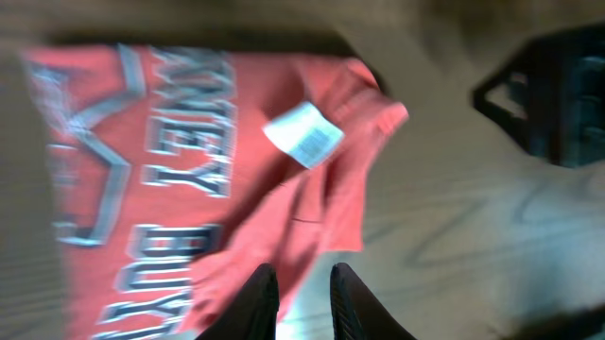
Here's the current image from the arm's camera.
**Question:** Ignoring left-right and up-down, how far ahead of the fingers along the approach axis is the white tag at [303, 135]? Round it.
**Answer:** 11 cm

